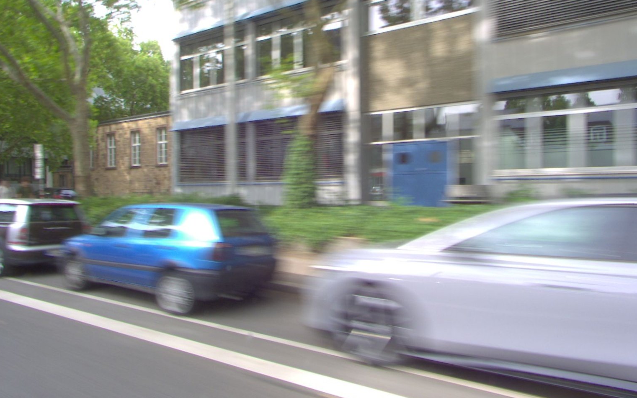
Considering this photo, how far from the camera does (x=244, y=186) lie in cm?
1620

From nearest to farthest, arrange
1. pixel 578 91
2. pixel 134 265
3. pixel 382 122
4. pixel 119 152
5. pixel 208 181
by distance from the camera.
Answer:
pixel 134 265 → pixel 578 91 → pixel 382 122 → pixel 208 181 → pixel 119 152

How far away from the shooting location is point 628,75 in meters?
9.69

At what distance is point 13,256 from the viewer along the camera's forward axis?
24.3ft

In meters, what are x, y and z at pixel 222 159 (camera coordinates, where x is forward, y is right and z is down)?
(20.51, -4.82, -1.90)

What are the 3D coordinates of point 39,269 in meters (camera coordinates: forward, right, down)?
(8.45, -5.78, 1.41)

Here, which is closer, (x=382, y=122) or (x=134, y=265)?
(x=134, y=265)

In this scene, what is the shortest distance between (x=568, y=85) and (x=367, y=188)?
647 cm

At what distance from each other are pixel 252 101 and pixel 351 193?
5467 mm

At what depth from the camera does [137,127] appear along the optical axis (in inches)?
1432

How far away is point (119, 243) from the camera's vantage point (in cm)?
591

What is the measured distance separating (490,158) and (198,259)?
928 centimetres

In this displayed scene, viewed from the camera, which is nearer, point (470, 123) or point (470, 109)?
point (470, 109)

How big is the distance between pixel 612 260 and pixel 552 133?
15.2m

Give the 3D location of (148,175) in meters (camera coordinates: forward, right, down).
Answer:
(35.55, -14.79, -1.95)

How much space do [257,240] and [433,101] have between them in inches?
363

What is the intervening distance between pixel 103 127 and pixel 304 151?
35.2 meters

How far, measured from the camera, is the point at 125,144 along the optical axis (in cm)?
3727

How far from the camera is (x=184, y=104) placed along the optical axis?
17907mm

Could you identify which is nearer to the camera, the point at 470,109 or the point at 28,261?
the point at 28,261

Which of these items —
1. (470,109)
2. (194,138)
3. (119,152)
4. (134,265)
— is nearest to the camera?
(134,265)

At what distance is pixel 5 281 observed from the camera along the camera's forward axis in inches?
284

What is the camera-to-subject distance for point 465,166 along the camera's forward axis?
26.9 meters
